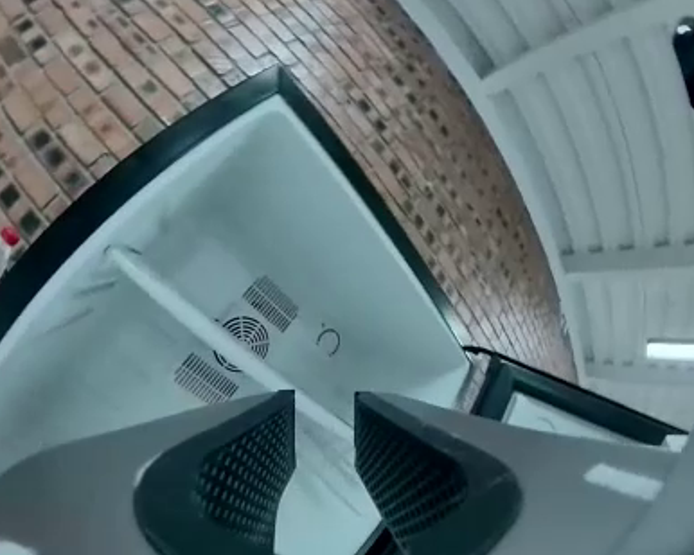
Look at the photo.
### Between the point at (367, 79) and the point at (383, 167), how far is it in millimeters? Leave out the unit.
307

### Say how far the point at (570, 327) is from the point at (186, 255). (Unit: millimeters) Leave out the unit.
2602

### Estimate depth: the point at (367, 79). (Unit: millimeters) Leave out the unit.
742

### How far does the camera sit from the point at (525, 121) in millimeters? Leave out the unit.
1359

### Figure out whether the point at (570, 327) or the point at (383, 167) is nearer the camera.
point at (383, 167)

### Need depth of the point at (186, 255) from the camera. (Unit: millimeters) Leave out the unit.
310

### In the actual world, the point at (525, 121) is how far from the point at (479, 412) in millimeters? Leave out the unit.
1807

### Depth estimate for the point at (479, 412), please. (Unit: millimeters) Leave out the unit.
281

